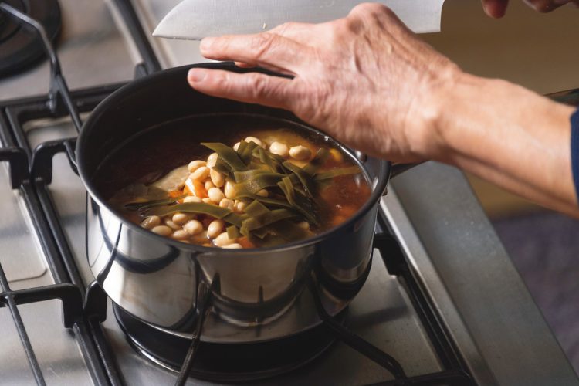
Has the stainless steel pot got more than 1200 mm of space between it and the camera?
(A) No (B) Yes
(A)
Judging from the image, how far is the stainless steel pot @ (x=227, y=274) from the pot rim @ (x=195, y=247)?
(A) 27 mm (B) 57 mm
(A)
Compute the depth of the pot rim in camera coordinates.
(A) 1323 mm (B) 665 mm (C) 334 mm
(B)
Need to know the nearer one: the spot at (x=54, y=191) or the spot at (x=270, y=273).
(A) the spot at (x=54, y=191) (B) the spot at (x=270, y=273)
(B)
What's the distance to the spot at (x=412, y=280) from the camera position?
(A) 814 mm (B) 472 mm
(A)
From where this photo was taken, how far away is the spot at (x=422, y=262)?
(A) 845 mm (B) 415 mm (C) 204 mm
(A)
